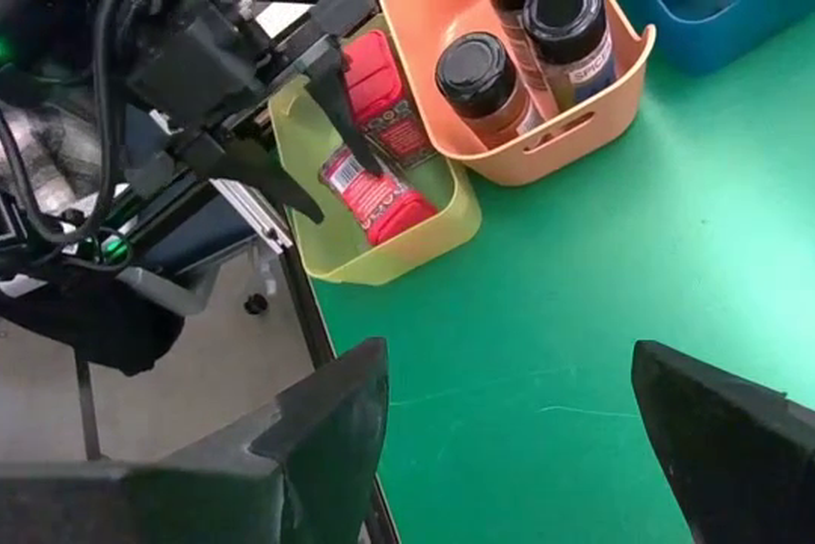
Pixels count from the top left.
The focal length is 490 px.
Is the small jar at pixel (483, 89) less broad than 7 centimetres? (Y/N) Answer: Y.
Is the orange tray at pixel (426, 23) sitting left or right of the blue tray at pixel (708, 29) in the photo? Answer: Left.
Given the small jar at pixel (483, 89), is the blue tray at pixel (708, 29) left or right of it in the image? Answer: Right.
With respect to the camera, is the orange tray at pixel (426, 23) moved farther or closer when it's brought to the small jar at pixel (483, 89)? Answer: Closer.
